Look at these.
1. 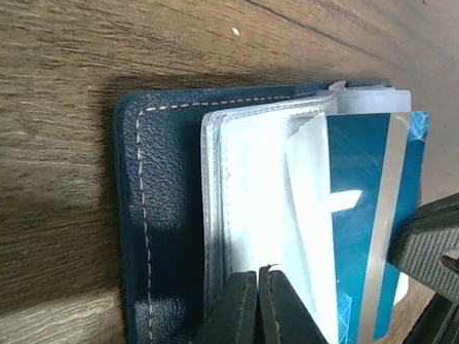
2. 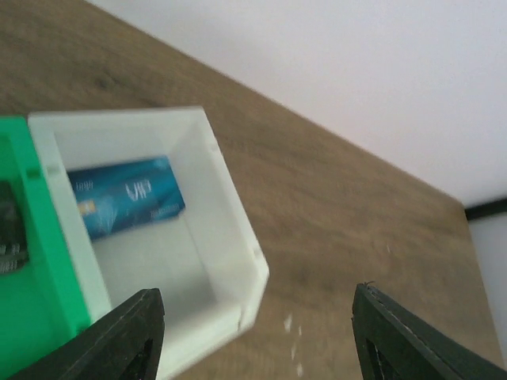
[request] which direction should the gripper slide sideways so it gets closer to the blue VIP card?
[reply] Left
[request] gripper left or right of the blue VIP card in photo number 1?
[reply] Left
